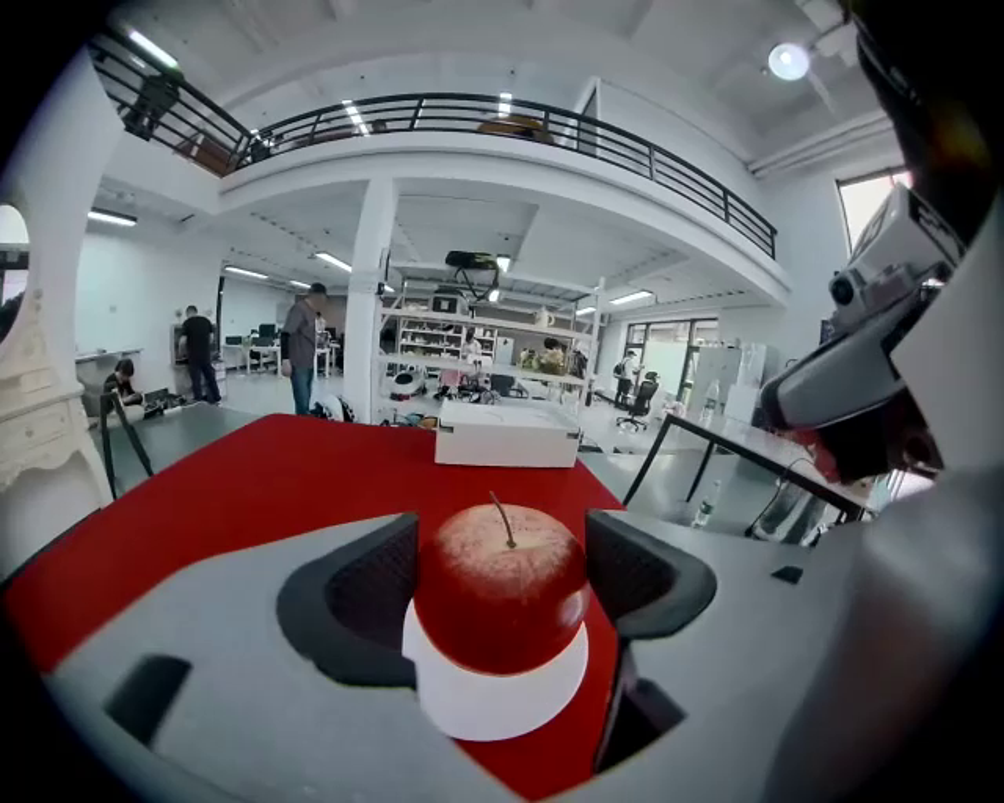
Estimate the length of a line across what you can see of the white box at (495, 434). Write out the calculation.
Actual size ≈ 24.1 cm
Endpoints: (437, 432), (578, 437)
Apparent size = √((578 − 437)² + (437 − 432)²) = 141 px
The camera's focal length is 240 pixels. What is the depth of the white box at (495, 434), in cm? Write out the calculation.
Depth = focal length × actual size / apparent size = 240 × 24.1 / 141 = 41.0 cm
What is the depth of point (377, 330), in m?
1.921
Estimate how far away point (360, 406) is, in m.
1.944
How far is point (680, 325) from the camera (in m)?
4.562
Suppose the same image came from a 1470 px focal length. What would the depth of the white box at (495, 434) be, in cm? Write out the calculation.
Depth = focal length × actual size / apparent size = 1470 × 24.1 / 141 = 251.3 cm
